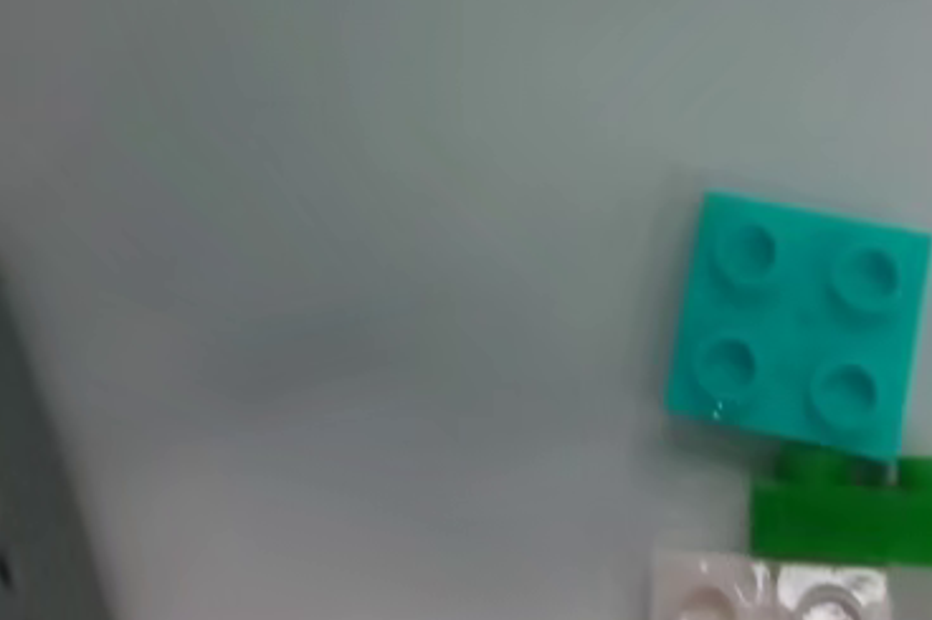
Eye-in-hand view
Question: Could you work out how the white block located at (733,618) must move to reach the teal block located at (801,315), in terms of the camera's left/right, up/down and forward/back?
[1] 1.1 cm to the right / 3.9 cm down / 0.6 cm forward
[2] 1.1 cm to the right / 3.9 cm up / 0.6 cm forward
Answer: [2] 1.1 cm to the right / 3.9 cm up / 0.6 cm forward

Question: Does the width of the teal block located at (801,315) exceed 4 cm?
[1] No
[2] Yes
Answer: [1] No

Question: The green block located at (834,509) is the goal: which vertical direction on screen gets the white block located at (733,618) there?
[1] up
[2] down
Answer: [1] up

